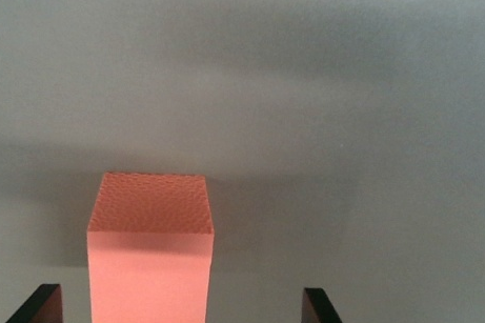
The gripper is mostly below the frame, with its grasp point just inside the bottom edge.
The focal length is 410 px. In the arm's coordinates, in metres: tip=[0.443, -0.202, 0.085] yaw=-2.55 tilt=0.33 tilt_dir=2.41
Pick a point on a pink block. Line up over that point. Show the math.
Pink block: at (149, 227)
Going straight down, the gripper lands at: (180, 251)
Error right in the picture ≈ -0.014 m
Error up in the picture ≈ 0.012 m
Picture right, in the arm's axes = (cos(yaw), sin(yaw)) = (cos(-2.55), sin(-2.55)) = (-0.830, -0.558)
Picture up, in the arm's axes = (-sin(yaw), cos(yaw)) = (0.558, -0.830)
Move = error right × picture right + error up × picture up = -0.014 × (-0.830, -0.558) + 0.012 × (0.558, -0.830) = (0.018, -0.002) m
Goal = tip + move = (0.443, -0.202) + (0.018, -0.002) = (0.461, -0.204) m
Length of the move = √(0.018² + (-0.002)²) = 0.018 m
Lined up already (within 0.02 m)? 0.018 < 0.02, so yes
